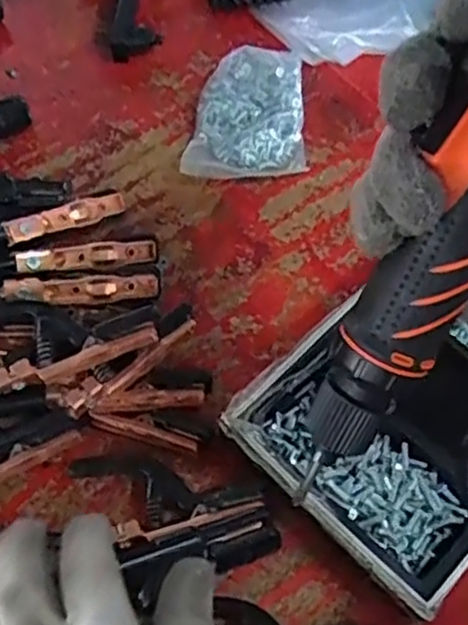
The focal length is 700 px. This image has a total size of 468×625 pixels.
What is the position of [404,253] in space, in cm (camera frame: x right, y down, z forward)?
(6.4, -2.2, 26.3)

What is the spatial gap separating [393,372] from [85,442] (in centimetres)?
23.0

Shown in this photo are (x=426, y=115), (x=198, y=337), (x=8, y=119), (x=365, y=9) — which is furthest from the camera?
(x=365, y=9)

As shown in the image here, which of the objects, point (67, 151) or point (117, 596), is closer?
point (117, 596)

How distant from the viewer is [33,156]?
0.547m

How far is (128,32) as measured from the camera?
58.4cm

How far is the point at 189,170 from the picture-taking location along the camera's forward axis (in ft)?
1.733

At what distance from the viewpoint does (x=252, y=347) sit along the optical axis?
0.479 meters

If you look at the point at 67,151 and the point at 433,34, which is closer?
the point at 433,34

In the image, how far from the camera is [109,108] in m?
0.571

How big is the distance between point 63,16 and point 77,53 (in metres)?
0.044

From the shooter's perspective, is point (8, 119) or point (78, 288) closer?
point (78, 288)

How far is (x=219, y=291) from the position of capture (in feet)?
1.625

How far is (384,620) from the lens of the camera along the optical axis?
1.301ft

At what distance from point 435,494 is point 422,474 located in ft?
0.044

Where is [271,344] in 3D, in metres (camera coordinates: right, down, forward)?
(0.026, 0.022, 0.481)

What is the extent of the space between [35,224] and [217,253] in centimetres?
13.1

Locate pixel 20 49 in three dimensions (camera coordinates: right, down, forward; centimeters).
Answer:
(-18.3, -22.4, 59.9)

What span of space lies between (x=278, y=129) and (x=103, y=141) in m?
0.138

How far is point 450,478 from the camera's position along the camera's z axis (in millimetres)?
411

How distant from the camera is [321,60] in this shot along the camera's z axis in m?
0.596

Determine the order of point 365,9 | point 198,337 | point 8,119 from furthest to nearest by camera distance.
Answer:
point 365,9, point 8,119, point 198,337

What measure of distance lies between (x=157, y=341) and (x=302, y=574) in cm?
16.2
